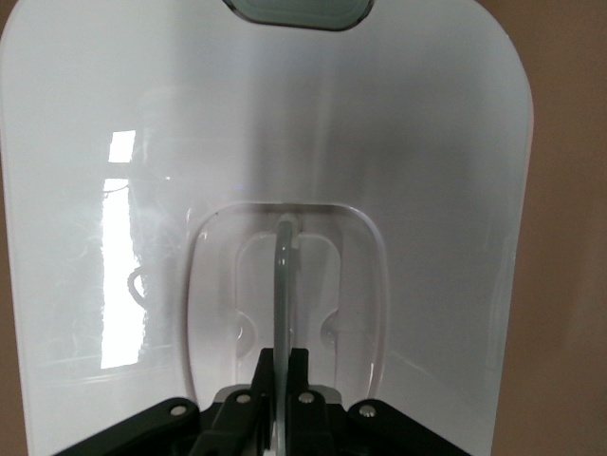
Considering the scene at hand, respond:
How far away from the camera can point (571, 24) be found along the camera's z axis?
296mm

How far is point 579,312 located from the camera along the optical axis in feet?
1.153

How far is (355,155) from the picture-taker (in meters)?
0.214

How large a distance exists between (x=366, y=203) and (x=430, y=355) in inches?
4.36

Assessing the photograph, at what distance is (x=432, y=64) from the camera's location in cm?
21.0

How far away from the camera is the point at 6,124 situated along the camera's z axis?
0.181 meters

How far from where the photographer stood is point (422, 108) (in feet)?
0.701

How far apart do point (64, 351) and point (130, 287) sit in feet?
0.176

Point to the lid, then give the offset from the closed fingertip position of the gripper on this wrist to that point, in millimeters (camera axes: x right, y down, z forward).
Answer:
[285,143], offset (-2, -112, 43)

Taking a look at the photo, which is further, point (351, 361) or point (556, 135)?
point (556, 135)

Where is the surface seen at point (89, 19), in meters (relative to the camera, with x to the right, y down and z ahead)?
(-0.106, -0.104, 0.178)

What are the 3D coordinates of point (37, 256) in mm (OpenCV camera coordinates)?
(-145, 13, 196)

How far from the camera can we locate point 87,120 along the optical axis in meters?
0.188

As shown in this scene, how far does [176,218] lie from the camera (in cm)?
20.7

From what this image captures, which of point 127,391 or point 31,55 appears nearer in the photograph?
point 31,55

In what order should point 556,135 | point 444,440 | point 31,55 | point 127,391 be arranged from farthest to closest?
point 556,135 > point 127,391 > point 31,55 > point 444,440

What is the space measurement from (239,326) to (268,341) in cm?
1.9

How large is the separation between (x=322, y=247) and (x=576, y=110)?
10.40 inches
